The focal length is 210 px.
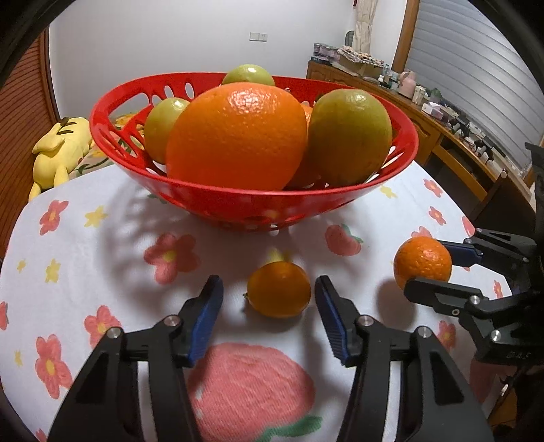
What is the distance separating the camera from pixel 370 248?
17.4cm

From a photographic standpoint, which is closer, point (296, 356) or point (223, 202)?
point (223, 202)

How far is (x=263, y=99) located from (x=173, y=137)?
52mm

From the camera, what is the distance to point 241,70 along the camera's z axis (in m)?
0.136

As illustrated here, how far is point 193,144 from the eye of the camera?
0.295ft

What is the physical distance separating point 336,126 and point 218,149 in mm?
69

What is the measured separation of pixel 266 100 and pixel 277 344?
0.141 metres

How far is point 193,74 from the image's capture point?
0.184 m

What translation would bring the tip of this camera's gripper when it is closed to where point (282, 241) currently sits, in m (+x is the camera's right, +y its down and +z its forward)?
(0.010, -0.022, 0.037)

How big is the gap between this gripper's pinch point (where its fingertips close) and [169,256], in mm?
78

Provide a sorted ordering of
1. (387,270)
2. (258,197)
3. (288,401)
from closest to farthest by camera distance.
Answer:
1. (258,197)
2. (288,401)
3. (387,270)

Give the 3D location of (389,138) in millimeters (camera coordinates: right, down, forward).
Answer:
(75, -55, 108)

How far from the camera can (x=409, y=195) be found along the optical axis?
239mm

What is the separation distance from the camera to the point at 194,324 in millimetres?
75

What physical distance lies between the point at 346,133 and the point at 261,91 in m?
0.054

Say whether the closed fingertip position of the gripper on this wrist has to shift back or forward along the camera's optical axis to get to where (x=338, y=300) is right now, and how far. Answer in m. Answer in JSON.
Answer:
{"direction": "back", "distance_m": 0.039}

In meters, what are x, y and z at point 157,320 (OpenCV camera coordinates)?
(-0.074, 0.063, 0.113)

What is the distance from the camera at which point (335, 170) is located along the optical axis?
0.124 meters

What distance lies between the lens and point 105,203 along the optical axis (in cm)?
16.6

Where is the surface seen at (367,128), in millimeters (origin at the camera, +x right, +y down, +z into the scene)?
(57, -56, 102)

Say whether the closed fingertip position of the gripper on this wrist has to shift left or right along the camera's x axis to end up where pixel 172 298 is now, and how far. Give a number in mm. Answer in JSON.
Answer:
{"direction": "left", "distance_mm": 66}

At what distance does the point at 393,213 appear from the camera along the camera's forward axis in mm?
210

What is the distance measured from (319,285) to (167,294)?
100 mm

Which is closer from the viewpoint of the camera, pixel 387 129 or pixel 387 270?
pixel 387 129

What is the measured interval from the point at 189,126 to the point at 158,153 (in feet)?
0.203

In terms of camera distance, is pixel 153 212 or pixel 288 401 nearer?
pixel 288 401

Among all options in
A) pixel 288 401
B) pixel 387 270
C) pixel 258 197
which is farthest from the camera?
pixel 387 270
